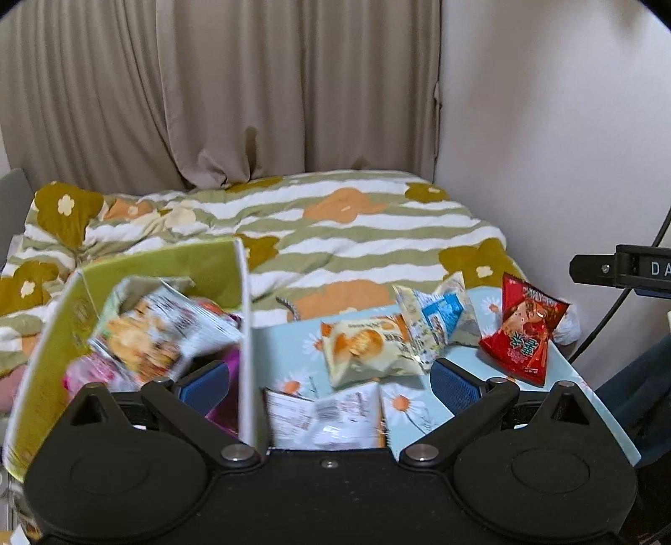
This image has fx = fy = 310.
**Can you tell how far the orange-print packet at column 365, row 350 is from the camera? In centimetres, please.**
34.3 centimetres.

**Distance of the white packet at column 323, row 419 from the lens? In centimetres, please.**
26.9 centimetres.

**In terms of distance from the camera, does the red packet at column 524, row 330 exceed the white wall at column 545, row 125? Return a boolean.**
False

